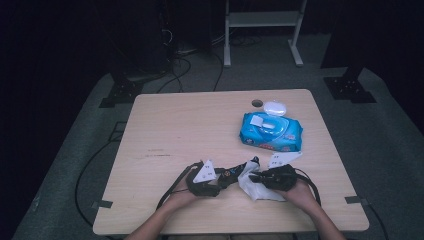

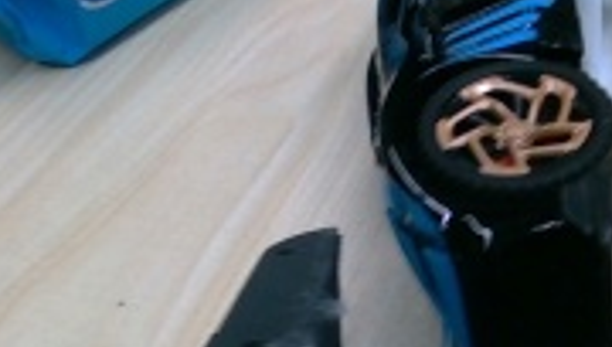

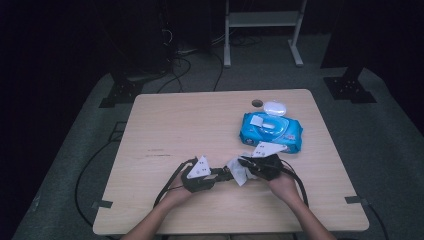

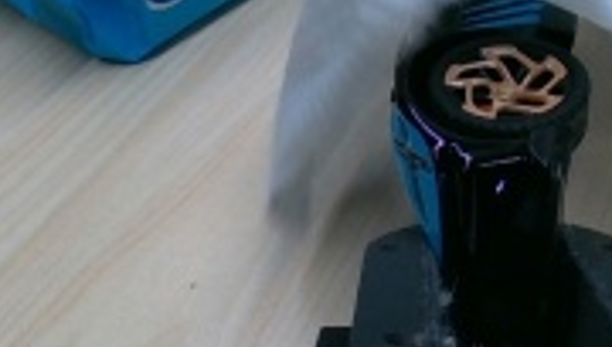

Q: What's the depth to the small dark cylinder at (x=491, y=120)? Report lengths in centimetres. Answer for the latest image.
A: That's 9.1 centimeters.
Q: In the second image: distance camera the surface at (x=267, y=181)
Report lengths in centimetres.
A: The surface at (x=267, y=181) sits about 17.9 centimeters away.
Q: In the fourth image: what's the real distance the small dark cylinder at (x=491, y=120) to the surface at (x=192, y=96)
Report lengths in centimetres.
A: Roughly 14.6 centimeters.
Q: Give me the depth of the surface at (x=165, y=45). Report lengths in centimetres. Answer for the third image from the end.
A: Roughly 23.2 centimeters.
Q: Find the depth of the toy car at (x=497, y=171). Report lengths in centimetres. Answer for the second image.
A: Somewhere near 7.7 centimeters.
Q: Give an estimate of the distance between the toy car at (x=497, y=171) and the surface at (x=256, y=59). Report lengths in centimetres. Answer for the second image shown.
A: The distance is about 14.7 centimeters.
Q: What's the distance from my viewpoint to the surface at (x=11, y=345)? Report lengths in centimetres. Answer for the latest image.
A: 17.2 centimeters or so.
